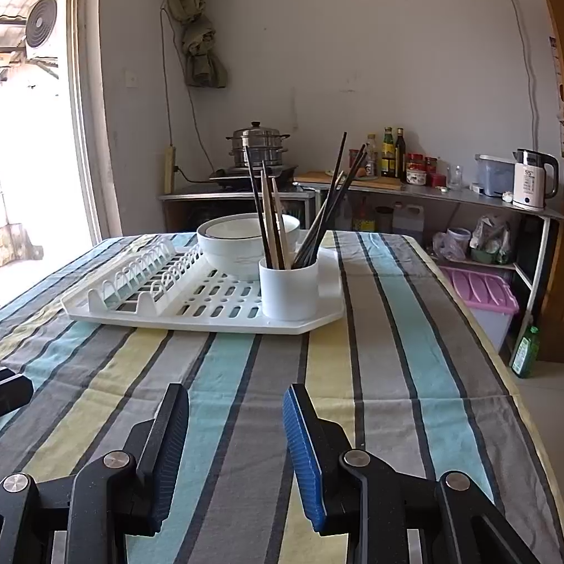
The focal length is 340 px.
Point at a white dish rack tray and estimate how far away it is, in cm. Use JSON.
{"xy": [166, 300], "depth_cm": 44.5}
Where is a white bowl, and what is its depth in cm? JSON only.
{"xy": [230, 242], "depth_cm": 44.7}
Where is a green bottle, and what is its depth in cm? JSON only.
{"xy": [524, 370], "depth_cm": 109.6}
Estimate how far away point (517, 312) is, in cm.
104.7
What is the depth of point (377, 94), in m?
1.345
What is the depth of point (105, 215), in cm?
139.1
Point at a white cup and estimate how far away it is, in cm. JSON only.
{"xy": [289, 293], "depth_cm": 36.4}
